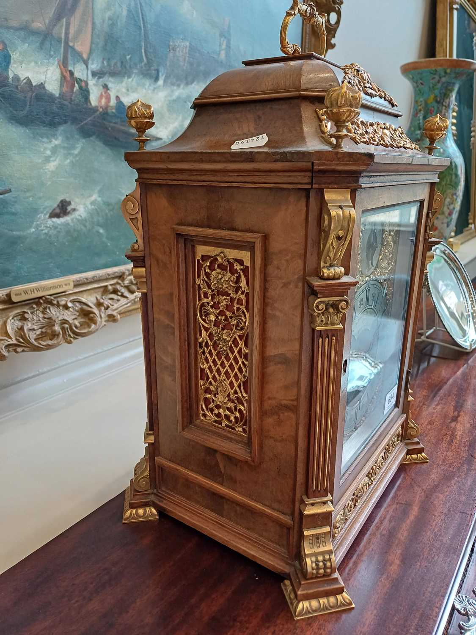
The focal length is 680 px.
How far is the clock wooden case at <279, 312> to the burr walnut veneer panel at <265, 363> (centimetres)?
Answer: Just about 5.7 cm.
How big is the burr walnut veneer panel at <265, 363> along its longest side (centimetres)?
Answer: Roughly 35.2 cm at its longest.
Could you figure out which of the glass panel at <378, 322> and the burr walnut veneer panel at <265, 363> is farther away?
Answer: Probably the glass panel.
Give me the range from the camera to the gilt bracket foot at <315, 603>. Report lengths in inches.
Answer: Depth: 26.9 in.
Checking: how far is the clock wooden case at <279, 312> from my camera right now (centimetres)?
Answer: 66.2 cm.
